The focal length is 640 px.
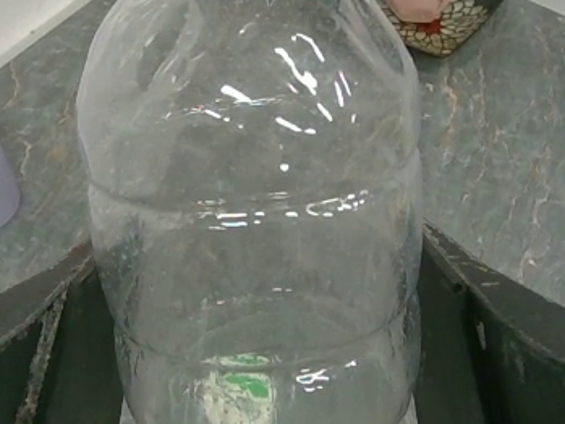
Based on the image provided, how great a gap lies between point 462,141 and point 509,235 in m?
0.105

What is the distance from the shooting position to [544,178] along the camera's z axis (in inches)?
22.99

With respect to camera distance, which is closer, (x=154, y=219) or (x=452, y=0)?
(x=154, y=219)

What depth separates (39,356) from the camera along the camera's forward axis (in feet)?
0.273

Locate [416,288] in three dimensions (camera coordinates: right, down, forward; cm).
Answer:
(2.7, 1.5, 12.8)

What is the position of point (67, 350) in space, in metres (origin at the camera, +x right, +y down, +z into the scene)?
(-0.031, 0.020, 0.094)

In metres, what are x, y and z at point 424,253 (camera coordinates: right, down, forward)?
(0.028, 0.008, 0.125)

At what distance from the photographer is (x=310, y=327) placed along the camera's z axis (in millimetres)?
98

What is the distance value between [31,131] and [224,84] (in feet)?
1.928

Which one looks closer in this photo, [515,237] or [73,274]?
[73,274]

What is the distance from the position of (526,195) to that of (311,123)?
533 mm

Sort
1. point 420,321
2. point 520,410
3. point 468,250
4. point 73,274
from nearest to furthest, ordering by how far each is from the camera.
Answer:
point 520,410, point 73,274, point 420,321, point 468,250

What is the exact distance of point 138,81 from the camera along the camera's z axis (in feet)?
0.300

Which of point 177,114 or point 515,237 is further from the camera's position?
point 515,237

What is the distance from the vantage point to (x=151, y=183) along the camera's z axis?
0.092 m

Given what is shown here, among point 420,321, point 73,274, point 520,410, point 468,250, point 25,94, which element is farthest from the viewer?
point 25,94

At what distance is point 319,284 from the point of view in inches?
3.78

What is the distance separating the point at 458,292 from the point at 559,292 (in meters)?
0.472

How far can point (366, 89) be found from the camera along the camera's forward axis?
9.3 cm

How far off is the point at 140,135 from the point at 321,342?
0.136 ft

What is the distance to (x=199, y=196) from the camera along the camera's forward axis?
9.0 centimetres

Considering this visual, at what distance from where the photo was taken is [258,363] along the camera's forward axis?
98mm

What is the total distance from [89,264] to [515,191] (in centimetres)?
52.7
